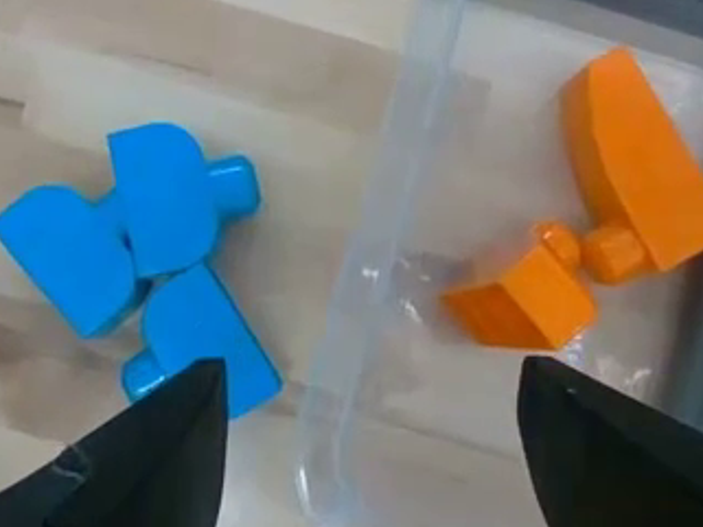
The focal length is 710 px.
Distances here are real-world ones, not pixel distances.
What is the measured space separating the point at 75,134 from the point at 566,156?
23.2 cm

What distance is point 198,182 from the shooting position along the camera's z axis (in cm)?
30.0

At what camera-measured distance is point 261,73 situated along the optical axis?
0.34m

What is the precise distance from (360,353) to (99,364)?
0.597 ft

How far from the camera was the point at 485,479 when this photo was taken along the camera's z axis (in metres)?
0.33

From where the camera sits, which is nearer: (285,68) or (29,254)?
(29,254)

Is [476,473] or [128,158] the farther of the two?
[476,473]

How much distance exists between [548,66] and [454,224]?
0.297ft

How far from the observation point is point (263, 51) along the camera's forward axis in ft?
1.11

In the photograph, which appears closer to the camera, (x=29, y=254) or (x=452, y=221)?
(x=29, y=254)

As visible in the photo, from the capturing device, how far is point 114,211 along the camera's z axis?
298 mm

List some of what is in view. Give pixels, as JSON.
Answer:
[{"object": "clear bin", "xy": [417, 169]}]

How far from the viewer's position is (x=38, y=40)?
33.1cm

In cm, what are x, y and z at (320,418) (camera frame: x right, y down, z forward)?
(-0.8, 4.0, 18.2)

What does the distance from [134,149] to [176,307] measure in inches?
2.72

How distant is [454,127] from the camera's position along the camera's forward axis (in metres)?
0.34

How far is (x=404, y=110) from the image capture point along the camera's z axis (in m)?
0.20

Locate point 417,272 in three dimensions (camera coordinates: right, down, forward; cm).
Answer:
(3.0, 0.4, 33.6)
